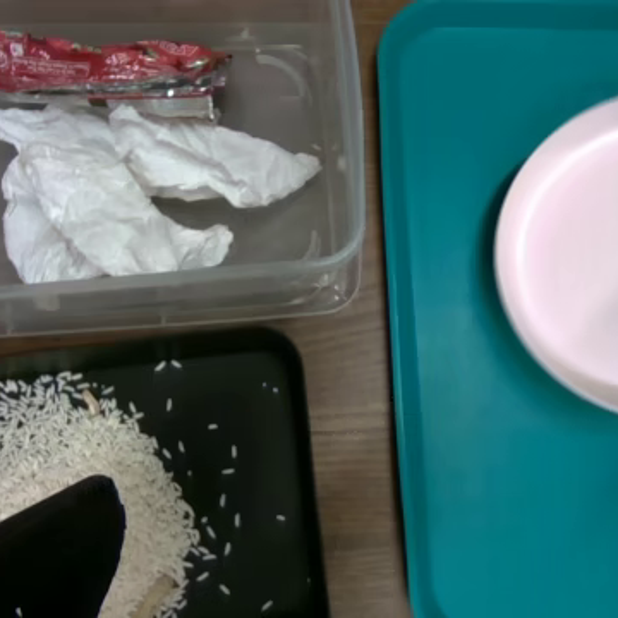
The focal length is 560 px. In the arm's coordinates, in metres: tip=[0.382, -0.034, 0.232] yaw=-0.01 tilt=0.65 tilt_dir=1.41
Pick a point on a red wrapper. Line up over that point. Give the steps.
Red wrapper: at (146, 69)
Going straight down, the gripper lands at: (343, 441)
Offset right in the picture ~ -0.115 m
Offset up in the picture ~ 0.201 m
Picture right, in the arm's axes = (cos(yaw), sin(yaw)) = (cos(-0.01), sin(-0.01)) = (1.000, -0.010)
Picture up, in the arm's axes = (-sin(yaw), cos(yaw)) = (0.010, 1.000)
Move = offset right * picture right + offset up * picture up = -0.115 * (1.000, -0.010) + 0.201 * (0.010, 1.000) = (-0.113, 0.202) m
Target = tip + move = (0.382, -0.034) + (-0.113, 0.202) = (0.269, 0.168) m
Length of the move = sqrt((-0.113)**2 + 0.202**2) = 0.231 m
Lined up before the move (within 0.02 m)? 0.231 >= 0.02, so no
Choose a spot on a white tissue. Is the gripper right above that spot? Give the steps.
White tissue: at (193, 160)
Going straight down, the gripper lands at: (343, 441)
Offset right in the picture ~ -0.085 m
Offset up in the picture ~ 0.148 m
Picture right, in the arm's axes = (cos(yaw), sin(yaw)) = (cos(-0.01), sin(-0.01)) = (1.000, -0.010)
Picture up, in the arm's axes = (-sin(yaw), cos(yaw)) = (0.010, 1.000)
Move = offset right * picture right + offset up * picture up = -0.085 * (1.000, -0.010) + 0.148 * (0.010, 1.000) = (-0.084, 0.149) m
Target = tip + move = (0.382, -0.034) + (-0.084, 0.149) = (0.298, 0.115) m
Length of the move = sqrt((-0.084)**2 + 0.149**2) = 0.171 m
Lined up (within 0.02 m)? 0.171 >= 0.02, so no
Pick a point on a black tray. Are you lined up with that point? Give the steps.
Black tray: at (236, 388)
Going straight down, the gripper lands at: (343, 441)
Offset right in the picture ~ -0.063 m
Offset up in the picture ~ 0.029 m
Picture right, in the arm's axes = (cos(yaw), sin(yaw)) = (cos(-0.01), sin(-0.01)) = (1.000, -0.010)
Picture up, in the arm's axes = (-sin(yaw), cos(yaw)) = (0.010, 1.000)
Move = offset right * picture right + offset up * picture up = -0.063 * (1.000, -0.010) + 0.029 * (0.010, 1.000) = (-0.063, 0.030) m
Target = tip + move = (0.382, -0.034) + (-0.063, 0.030) = (0.319, -0.004) m
Length of the move = sqrt((-0.063)**2 + 0.030**2) = 0.070 m
Lined up (within 0.02 m)? 0.070 >= 0.02, so no
